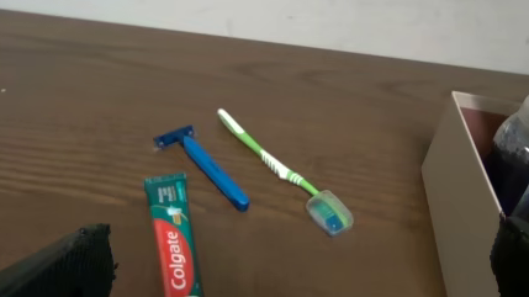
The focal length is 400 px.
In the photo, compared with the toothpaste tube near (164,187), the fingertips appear lower.
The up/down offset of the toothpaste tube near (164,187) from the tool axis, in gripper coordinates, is 0.130 m down.
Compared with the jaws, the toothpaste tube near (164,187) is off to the left.
